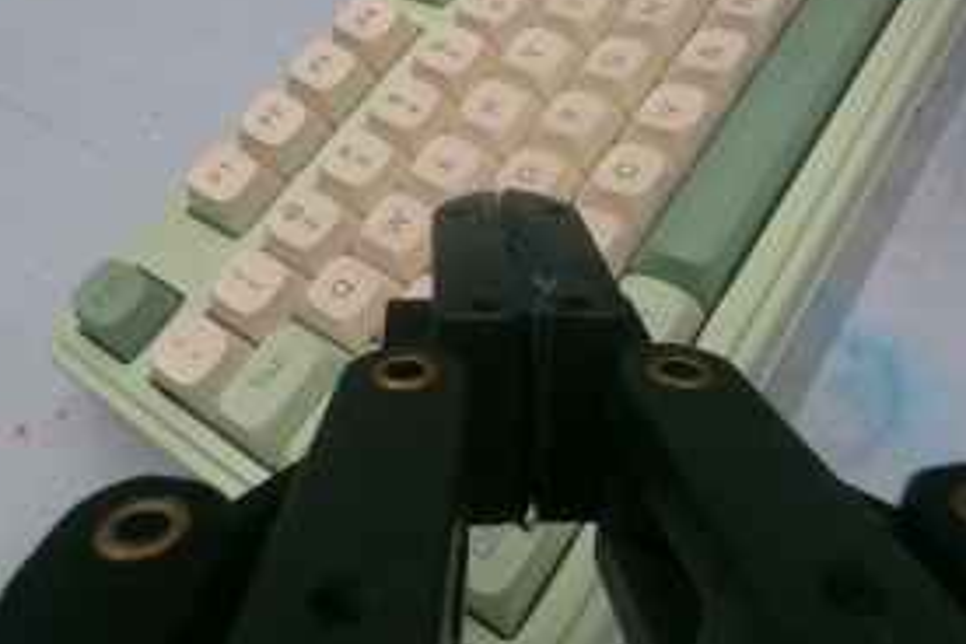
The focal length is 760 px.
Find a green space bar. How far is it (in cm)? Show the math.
Position in the image: (708, 229)
Edges: (759, 67), (827, 111)
Span in pixels = sqrt((827 - 759)^2 + (111 - 67)^2) = 81 px
Actual span: about 1.7 cm
Depth = focal length * actual span / span in pixels = 760 * 1.7 / 81 = 16.0 cm
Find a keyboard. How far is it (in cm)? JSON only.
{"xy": [652, 54], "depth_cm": 17.5}
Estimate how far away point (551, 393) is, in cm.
8.6
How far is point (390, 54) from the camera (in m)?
0.196
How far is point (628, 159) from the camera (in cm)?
16.0
